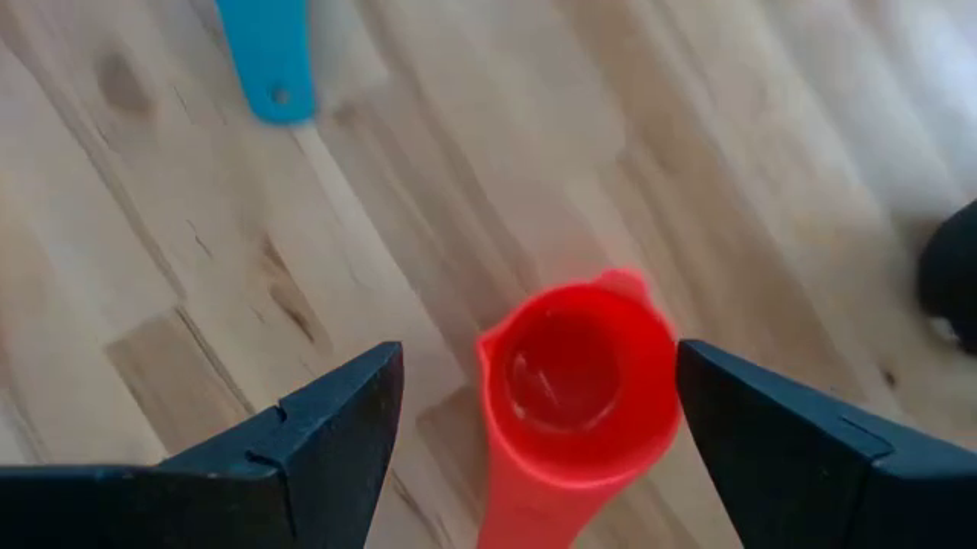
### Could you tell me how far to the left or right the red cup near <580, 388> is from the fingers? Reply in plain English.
Best guess: 2.8 cm right.

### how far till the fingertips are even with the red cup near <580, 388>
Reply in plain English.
10.3 cm ahead.

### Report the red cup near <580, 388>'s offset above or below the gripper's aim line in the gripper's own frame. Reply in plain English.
Jog 7.5 cm down.

